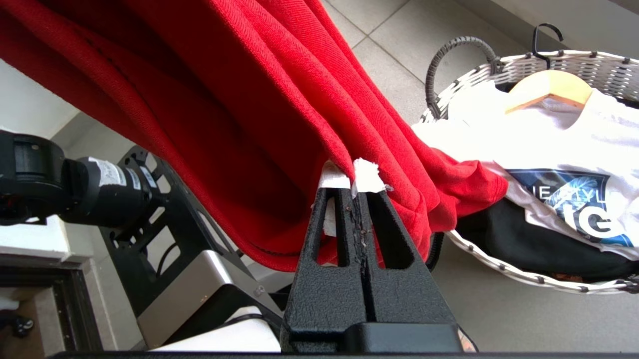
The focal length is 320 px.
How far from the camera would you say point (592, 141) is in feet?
1.471

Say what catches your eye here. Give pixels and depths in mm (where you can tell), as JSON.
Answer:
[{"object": "white printed T-shirt", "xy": [549, 150], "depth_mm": 445}, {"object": "black garment", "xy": [523, 245], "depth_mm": 439}, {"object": "black hook", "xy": [535, 44]}, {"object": "laundry basket", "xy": [553, 57]}]

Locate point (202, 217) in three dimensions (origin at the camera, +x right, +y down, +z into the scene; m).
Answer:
(-0.162, 0.051, 0.437)

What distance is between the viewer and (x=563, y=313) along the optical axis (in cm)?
64.8

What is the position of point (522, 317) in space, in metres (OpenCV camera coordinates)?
(0.422, 0.290, 0.670)

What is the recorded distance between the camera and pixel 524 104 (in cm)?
48.1

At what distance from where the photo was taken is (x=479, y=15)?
0.913 m

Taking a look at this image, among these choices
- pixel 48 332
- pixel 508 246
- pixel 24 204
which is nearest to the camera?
pixel 24 204

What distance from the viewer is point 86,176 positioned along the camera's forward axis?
387 mm

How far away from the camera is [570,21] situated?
26.67 inches

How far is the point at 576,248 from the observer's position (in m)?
0.412

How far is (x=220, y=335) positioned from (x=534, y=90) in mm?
531

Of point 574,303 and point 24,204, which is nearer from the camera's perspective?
point 24,204

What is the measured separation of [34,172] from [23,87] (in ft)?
3.882

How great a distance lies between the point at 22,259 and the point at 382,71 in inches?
48.75

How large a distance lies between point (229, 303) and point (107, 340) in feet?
2.977

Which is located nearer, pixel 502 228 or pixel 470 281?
pixel 502 228

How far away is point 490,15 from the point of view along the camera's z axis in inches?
34.28
